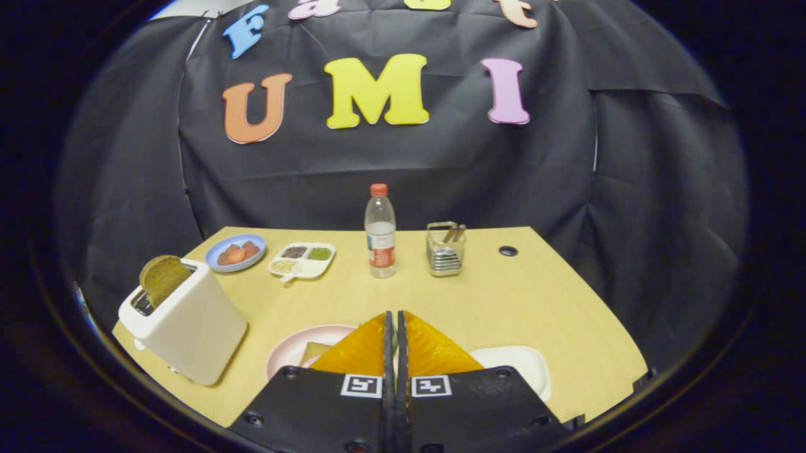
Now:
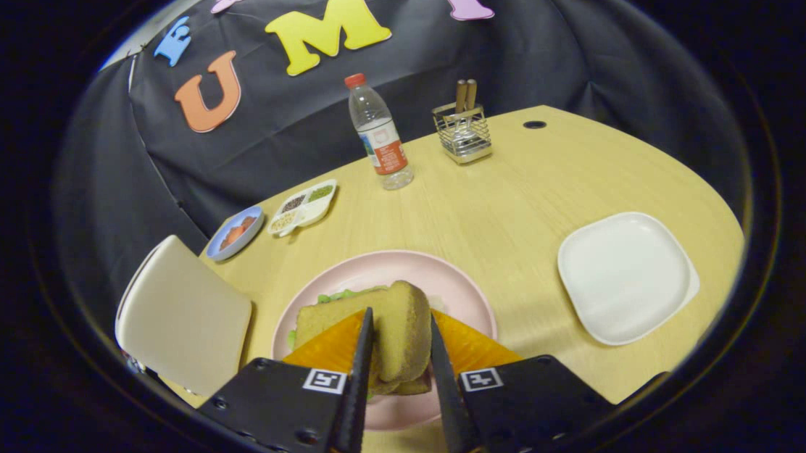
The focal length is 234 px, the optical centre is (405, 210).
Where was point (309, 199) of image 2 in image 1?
[309, 256]
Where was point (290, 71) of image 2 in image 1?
[329, 122]
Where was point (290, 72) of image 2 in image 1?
[329, 124]
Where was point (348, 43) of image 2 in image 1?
[388, 116]
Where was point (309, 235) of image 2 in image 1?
[302, 288]
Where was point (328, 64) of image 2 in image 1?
[364, 129]
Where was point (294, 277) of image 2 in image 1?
[283, 319]
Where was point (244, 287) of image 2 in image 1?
[240, 305]
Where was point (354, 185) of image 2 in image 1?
[348, 258]
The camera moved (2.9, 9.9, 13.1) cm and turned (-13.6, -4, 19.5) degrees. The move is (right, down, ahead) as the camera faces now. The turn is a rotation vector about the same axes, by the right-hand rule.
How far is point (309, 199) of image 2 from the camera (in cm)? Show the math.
Same point in image 1: (309, 256)
Lens distortion: too large to triangulate
Depth ≈ 48.9 cm
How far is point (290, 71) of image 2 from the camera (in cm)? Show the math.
Same point in image 1: (329, 122)
Lens distortion: too large to triangulate
Depth ≈ 55.5 cm
